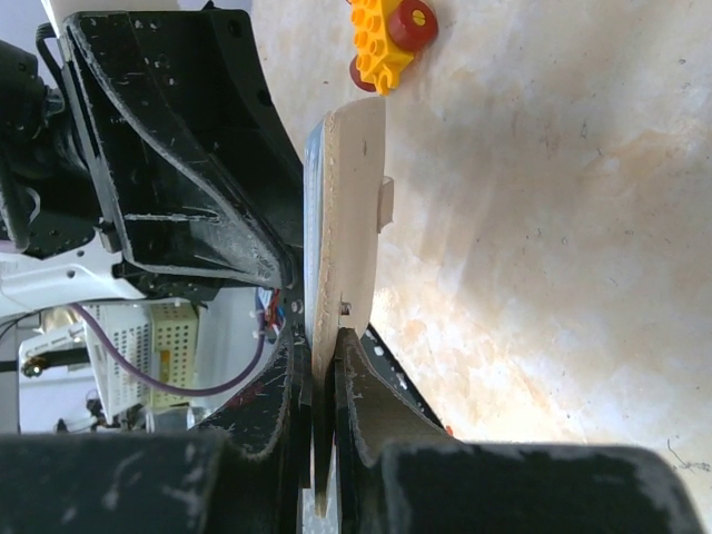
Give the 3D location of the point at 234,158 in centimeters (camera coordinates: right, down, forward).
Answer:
(-5.1, -4.5, 19.7)

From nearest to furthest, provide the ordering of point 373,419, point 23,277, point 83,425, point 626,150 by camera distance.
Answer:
point 373,419 < point 626,150 < point 23,277 < point 83,425

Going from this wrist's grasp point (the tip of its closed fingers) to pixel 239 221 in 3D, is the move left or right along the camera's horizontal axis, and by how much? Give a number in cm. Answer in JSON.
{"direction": "left", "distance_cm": 3.2}

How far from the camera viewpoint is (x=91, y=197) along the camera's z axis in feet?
0.968

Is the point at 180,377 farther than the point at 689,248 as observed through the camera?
Yes

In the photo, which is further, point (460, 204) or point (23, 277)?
point (23, 277)

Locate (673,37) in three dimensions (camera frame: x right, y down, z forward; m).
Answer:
(0.111, -0.081, 0.172)

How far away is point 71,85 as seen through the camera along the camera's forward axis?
0.189 metres

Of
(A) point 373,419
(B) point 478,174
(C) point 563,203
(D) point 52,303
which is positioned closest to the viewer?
(A) point 373,419

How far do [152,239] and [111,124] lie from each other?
49mm

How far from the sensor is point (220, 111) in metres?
0.207

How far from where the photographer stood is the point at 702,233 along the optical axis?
0.165m

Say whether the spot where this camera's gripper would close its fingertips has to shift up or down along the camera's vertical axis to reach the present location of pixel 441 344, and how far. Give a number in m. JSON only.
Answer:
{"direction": "down", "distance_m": 0.024}

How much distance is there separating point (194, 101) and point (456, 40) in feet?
0.497

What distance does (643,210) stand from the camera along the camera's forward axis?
0.596 ft

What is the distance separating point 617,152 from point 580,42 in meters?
0.052

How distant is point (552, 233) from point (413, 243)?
4.11 inches

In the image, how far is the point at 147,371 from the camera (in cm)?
87.2

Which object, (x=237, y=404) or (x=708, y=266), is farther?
(x=708, y=266)

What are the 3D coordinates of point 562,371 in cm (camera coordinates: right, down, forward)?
(9.1, 4.6, 21.4)

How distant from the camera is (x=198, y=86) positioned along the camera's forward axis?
0.668 ft

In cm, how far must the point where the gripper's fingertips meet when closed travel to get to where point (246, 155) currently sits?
9.2

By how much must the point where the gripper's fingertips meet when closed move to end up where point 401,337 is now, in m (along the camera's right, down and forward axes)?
(0.040, 0.025, 0.173)

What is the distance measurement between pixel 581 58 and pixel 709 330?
0.117 m

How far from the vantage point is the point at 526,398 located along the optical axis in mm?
232

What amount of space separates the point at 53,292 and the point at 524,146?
0.393 meters

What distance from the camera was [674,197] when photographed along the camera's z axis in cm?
17.2
